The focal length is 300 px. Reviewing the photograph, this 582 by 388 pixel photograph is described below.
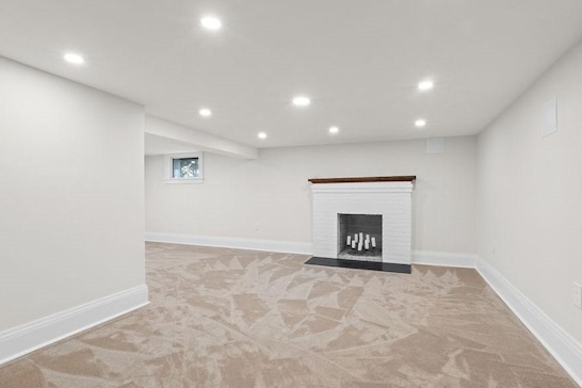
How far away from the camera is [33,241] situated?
90.4 inches

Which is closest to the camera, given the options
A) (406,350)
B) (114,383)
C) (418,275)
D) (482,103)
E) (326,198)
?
(114,383)

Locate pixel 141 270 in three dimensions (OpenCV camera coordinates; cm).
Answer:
(-165, 84, 322)

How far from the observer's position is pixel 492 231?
397 centimetres

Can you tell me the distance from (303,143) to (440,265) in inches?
129

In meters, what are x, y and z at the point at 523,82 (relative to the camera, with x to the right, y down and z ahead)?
(2.04, -0.97, 2.65)

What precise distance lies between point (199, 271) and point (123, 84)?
9.61 feet

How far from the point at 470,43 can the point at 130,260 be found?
3.52 m

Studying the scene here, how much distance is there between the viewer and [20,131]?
2232 mm

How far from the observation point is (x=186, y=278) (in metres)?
4.19

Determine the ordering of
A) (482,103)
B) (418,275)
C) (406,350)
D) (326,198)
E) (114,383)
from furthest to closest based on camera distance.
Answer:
(326,198), (418,275), (482,103), (406,350), (114,383)

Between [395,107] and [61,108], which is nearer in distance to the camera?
[61,108]

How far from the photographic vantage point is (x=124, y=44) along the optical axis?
195 cm

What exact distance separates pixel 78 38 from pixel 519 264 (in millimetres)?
4175

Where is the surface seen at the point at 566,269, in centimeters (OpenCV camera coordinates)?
(193, 53, 210)

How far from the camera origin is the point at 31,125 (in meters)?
2.30

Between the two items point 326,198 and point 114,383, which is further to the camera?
point 326,198

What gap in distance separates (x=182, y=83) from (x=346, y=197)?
3719 mm

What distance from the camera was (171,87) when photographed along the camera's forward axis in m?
2.77

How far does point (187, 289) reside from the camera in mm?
3709

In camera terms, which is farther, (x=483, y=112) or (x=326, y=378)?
(x=483, y=112)

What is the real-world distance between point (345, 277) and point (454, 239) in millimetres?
2170

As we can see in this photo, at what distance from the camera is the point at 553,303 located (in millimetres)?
2283
